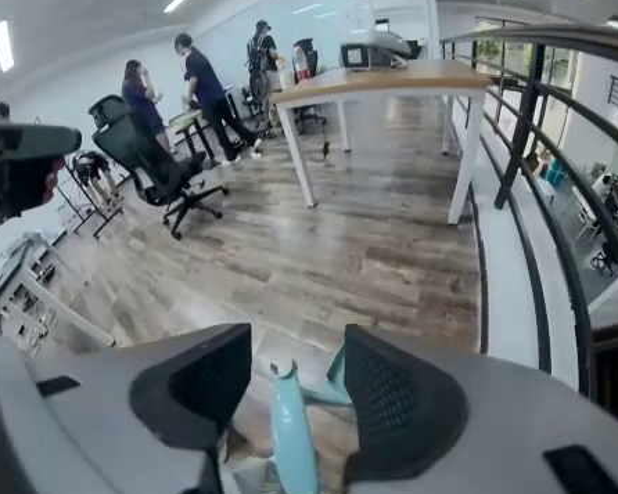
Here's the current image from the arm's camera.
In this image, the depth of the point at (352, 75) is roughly 0.91 m.
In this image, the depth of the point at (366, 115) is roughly 2.62 m.
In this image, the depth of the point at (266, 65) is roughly 2.31 m.
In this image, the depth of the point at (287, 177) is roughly 1.86 m.
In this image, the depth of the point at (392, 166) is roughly 1.60 m.
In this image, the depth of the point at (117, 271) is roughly 1.52 m.
